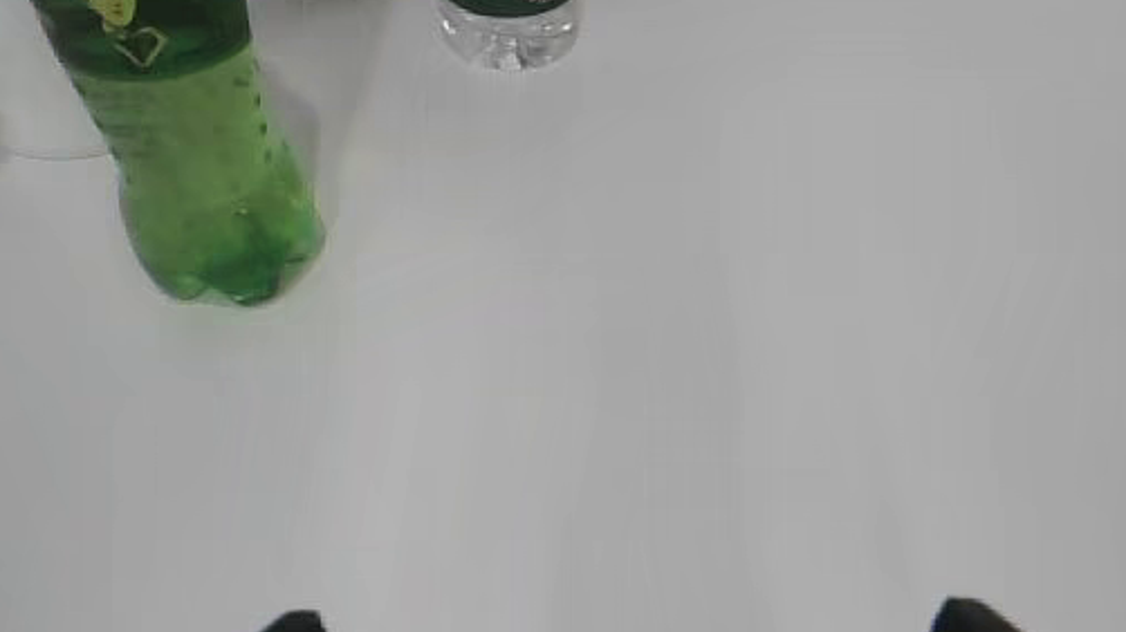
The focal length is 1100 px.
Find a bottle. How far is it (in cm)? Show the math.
Location: (505, 16)
Edge pixels: (442, 19), (575, 19)
Span in the image = 575 - 442 = 133 px
Physical span ≈ 5.0 cm
Depth = focal length × physical span / span in the image = 1100 × 5.0 / 133 = 41.4 cm
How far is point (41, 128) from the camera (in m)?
0.377
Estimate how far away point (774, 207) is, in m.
0.394
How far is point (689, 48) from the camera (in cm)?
44.1
